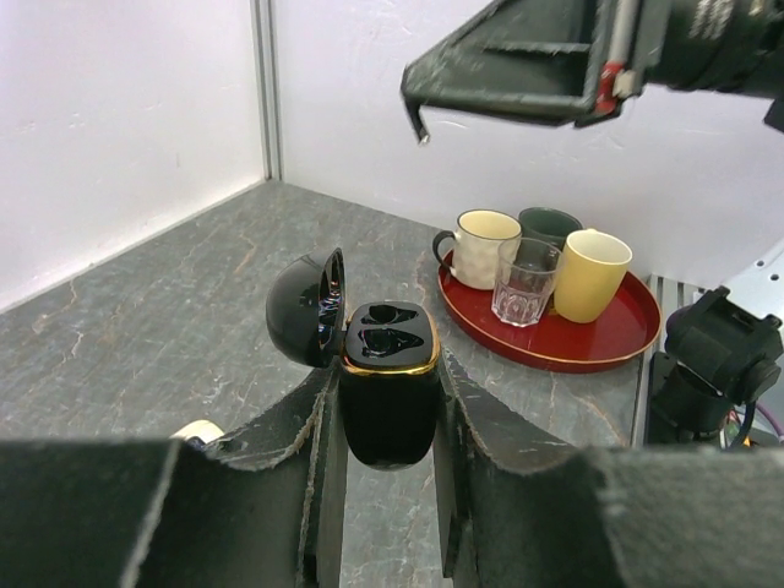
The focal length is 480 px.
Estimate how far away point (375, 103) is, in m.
0.817
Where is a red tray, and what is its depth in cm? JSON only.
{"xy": [565, 346], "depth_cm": 59.8}
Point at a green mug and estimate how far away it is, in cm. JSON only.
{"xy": [548, 226], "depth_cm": 69.1}
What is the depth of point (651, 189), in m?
0.699
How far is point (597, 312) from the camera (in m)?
0.628
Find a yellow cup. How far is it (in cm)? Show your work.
Location: (597, 257)
Edges: (569, 320), (605, 234)
Apparent size = √((605 - 569)² + (320 - 234)²) = 93 px
Physical size ≈ 12.0 cm
Depth = focal length · physical size / apparent size = 480 · 12.0 / 93 = 61.9 cm
